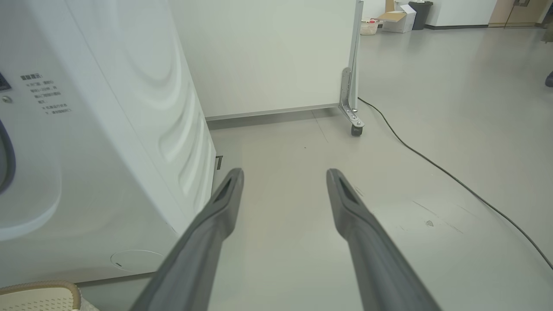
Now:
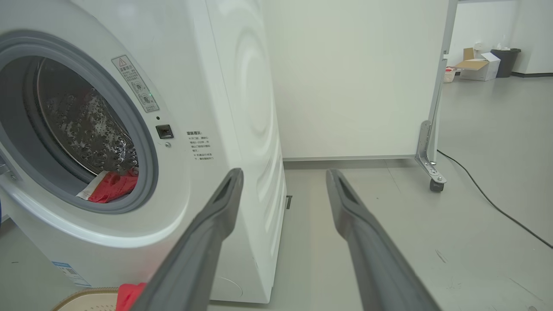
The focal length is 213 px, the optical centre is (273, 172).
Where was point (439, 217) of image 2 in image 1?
[358, 159]
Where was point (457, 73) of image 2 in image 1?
[379, 25]
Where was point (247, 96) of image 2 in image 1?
[122, 30]
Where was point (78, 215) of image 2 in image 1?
out of view
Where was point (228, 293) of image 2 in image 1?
[155, 265]
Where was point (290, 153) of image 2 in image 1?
[214, 110]
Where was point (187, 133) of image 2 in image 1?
[22, 78]
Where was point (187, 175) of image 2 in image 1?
[45, 136]
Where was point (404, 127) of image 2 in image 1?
[326, 75]
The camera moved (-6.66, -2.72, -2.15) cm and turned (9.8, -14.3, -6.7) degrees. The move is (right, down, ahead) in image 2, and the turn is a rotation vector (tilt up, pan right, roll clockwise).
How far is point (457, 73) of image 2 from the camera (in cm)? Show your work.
Match in image 1: (379, 25)
Lens distortion: too large to triangulate
Depth ≈ 308.2 cm
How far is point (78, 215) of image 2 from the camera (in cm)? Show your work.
Match in image 1: out of view, so can't triangulate
Depth ≈ 46.7 cm
